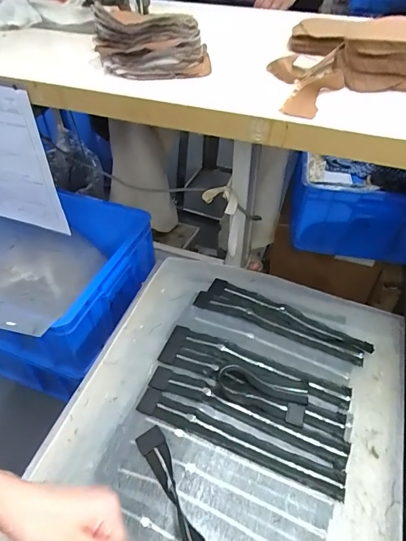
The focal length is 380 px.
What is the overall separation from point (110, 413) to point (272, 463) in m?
0.237

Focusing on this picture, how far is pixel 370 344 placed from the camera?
0.636 m

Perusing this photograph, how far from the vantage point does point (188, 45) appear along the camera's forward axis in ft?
2.036

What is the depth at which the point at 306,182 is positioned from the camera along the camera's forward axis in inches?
34.32

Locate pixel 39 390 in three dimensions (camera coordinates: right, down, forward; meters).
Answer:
(-0.452, 0.330, 1.052)

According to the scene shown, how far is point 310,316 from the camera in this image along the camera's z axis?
2.251 ft

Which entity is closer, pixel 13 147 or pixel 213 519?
pixel 213 519

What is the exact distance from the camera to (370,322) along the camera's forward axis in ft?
2.240

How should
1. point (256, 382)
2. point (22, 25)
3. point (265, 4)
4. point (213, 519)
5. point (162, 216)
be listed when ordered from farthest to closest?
point (162, 216) > point (265, 4) > point (22, 25) > point (256, 382) > point (213, 519)

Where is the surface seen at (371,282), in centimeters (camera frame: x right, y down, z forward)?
(47.8, 3.5, 108.5)

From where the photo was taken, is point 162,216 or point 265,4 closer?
point 265,4

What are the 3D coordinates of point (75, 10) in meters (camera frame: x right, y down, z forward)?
(-0.290, -0.592, 0.875)

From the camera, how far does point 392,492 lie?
0.494 metres

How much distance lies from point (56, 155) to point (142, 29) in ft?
2.727

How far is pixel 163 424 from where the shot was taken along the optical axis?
53.2cm

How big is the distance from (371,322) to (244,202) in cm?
37.2

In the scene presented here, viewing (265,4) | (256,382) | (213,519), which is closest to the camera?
(213,519)

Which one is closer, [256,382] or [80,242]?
[256,382]

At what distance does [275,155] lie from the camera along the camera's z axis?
99.2 centimetres

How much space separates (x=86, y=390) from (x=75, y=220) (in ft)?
1.974

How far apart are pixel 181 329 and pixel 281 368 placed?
0.575 feet

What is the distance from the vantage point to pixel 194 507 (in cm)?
46.7

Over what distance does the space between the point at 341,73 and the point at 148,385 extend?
1.793 ft
